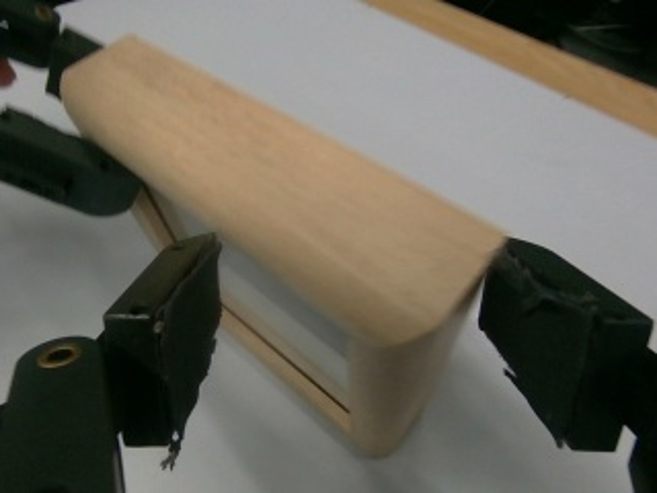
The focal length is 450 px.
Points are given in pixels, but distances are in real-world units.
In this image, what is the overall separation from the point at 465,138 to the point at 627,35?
1.729 meters

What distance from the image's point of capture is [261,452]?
0.568 ft

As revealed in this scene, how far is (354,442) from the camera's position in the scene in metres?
0.172

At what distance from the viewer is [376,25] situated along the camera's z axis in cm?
39.4

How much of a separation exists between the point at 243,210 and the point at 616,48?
6.208 feet

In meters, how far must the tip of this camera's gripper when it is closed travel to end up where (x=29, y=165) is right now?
0.091

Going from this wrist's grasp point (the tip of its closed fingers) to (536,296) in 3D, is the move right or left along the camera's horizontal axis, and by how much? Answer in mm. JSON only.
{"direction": "right", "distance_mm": 32}

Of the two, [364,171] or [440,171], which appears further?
[440,171]

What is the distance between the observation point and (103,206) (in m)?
0.131

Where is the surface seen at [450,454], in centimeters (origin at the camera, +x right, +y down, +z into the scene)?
(4.7, 8.1, 17.5)

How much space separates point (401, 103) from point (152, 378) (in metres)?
0.292

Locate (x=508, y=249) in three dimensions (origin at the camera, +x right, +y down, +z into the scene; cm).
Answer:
(3.5, 0.1, 8.8)

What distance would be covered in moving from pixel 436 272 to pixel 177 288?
0.045m

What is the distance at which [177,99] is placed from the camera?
0.117 meters

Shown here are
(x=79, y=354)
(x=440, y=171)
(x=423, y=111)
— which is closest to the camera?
(x=79, y=354)

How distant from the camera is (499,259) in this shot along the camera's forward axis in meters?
0.087

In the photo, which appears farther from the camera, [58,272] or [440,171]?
[440,171]

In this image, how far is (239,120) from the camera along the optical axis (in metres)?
0.094

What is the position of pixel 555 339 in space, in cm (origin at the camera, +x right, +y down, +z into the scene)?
(3.8, 1.5, 7.6)

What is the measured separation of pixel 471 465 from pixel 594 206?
168 mm

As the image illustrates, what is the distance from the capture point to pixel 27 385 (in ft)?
0.190

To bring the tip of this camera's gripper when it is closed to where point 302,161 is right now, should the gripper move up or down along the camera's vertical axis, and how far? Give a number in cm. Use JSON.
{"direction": "up", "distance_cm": 2.3}

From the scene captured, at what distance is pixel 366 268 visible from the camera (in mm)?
82

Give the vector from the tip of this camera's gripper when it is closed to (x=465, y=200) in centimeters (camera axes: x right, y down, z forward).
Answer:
(7.5, -3.3, 14.8)

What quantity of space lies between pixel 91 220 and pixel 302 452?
0.566ft

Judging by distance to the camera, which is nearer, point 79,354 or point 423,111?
point 79,354

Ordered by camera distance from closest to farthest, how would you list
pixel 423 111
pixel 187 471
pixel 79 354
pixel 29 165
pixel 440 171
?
1. pixel 79 354
2. pixel 29 165
3. pixel 187 471
4. pixel 440 171
5. pixel 423 111
